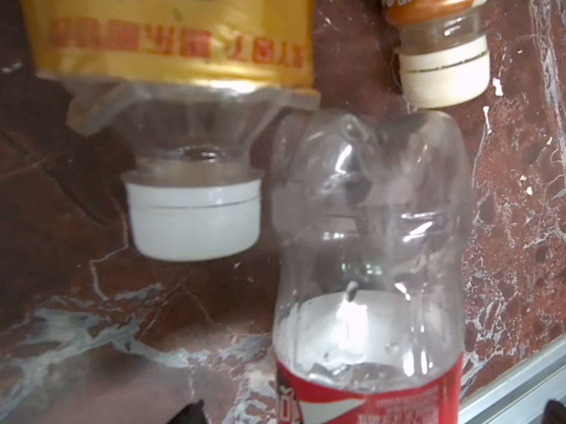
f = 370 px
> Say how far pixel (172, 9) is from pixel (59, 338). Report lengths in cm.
10.2 cm.
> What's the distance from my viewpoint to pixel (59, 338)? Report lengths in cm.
13.1 cm.
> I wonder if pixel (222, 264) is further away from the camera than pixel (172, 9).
Yes.
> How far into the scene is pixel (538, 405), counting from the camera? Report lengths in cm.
20.4 cm.
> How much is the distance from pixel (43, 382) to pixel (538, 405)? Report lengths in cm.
24.7 cm.
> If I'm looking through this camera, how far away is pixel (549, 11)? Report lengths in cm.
15.8 cm.
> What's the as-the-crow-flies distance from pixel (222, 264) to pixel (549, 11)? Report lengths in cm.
18.5 cm.
